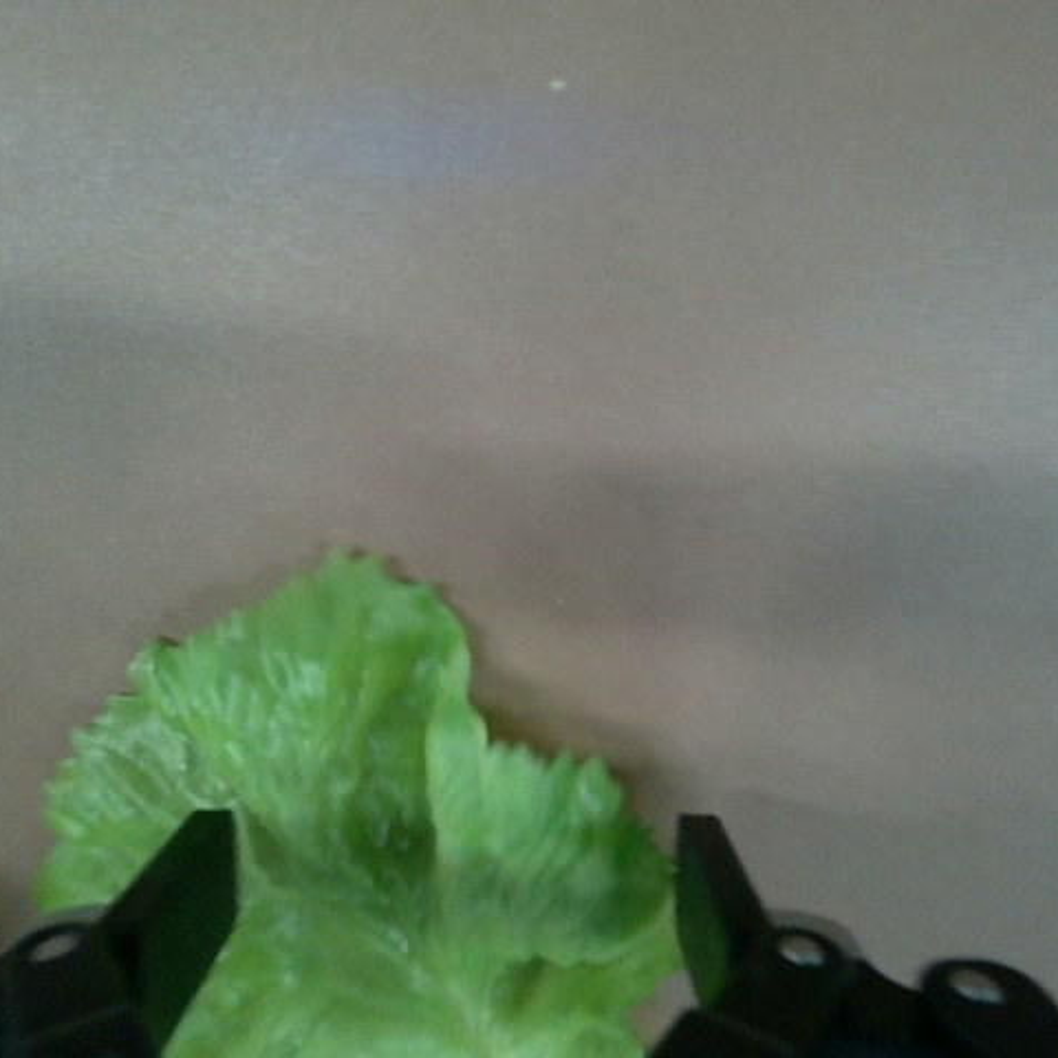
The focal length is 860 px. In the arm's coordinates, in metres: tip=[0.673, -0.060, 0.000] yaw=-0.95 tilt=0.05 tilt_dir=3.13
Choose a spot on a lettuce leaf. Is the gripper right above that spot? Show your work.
Lettuce leaf: at (457, 893)
Going straight down, the gripper lands at: (462, 842)
Error right in the picture ≈ 0.001 m
Error up in the picture ≈ 0.001 m
Picture right, in the arm's axes = (cos(yaw), sin(yaw)) = (cos(-0.95), sin(-0.95)) = (0.582, -0.813)
Picture up, in the arm's axes = (-sin(yaw), cos(yaw)) = (0.813, 0.582)
Move = error right × picture right + error up × picture up = 0.001 × (0.582, -0.813) + 0.001 × (0.813, 0.582) = (0.001, 0.000) m
Goal = tip + move = (0.673, -0.060) + (0.001, 0.000) = (0.674, -0.060) m
Length of the move = √(0.001² + 0.000²) = 0.001 m
Lined up (within 0.02 m)? 0.001 < 0.02, so yes
